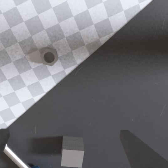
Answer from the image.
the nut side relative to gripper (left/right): Left.
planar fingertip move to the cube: 1 cm to the right / 8 cm down.
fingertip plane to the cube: 7 cm.
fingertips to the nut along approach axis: 9 cm.
